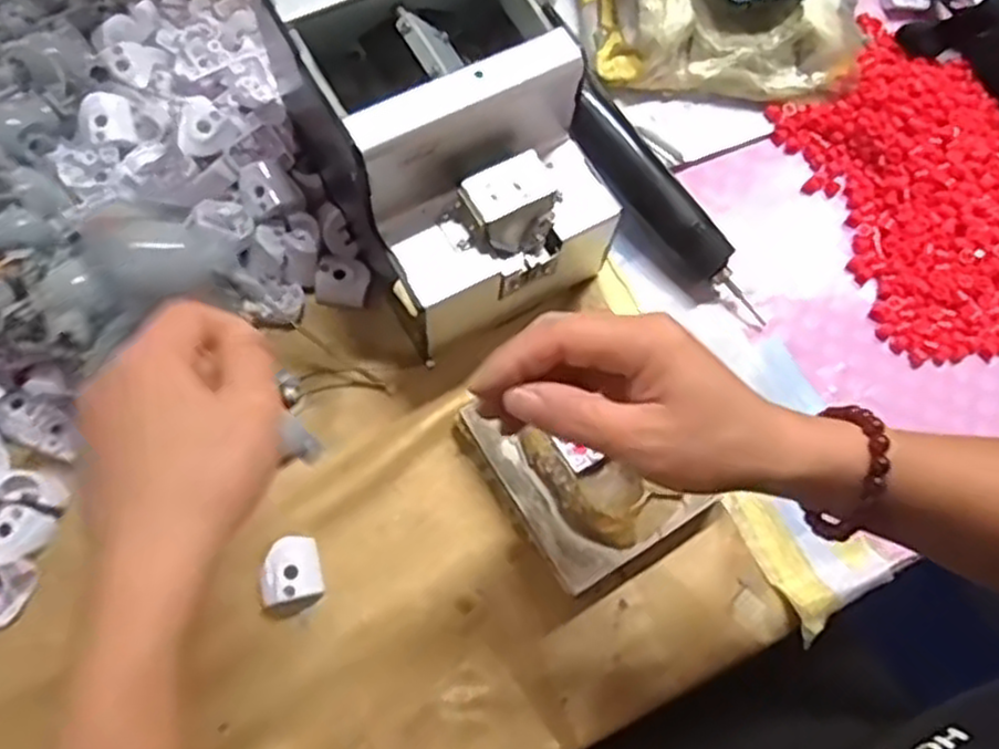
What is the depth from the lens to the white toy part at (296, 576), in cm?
42.7
